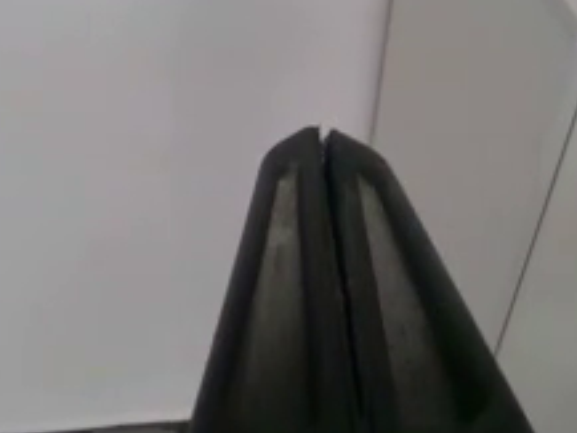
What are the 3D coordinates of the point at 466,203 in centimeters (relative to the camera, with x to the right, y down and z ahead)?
(9.9, -0.8, 49.6)

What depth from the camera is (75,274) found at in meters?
0.775

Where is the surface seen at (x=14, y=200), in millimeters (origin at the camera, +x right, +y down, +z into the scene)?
(-223, -13, 704)

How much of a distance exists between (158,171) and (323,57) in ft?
0.537

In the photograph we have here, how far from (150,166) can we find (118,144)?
33mm

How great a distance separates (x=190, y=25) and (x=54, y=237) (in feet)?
0.770

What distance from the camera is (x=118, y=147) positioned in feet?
2.240

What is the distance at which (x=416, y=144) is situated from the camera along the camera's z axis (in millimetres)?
582

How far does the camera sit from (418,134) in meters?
0.581

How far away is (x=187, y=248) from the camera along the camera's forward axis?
0.774m

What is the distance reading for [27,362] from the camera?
0.852 metres

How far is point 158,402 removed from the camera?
0.931 m

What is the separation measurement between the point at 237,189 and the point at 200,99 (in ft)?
0.315

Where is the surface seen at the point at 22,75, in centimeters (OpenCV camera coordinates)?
(-19.3, -10.2, 62.4)

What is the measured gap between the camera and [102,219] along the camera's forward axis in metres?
0.733

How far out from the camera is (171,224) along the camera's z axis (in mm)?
750

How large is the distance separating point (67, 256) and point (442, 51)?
392 mm
